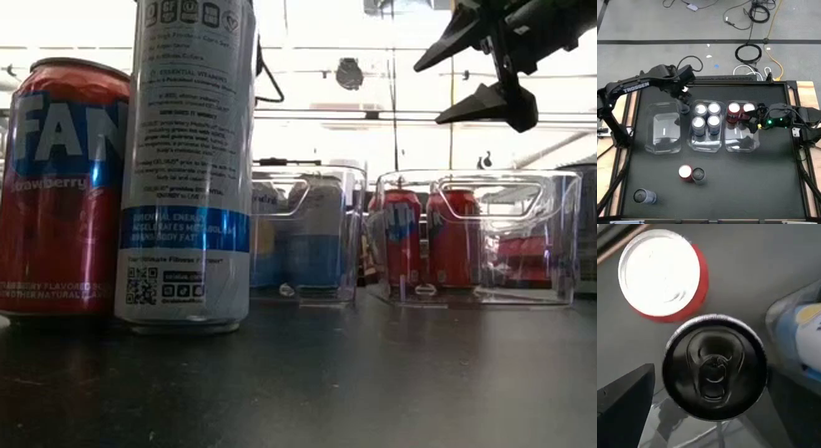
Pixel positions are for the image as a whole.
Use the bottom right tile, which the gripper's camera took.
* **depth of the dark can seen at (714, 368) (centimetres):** 10.0
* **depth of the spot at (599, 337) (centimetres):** 26.3
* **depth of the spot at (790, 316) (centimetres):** 21.8
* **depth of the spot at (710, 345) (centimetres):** 10.4
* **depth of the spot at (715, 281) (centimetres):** 25.7
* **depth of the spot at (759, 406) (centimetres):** 27.0
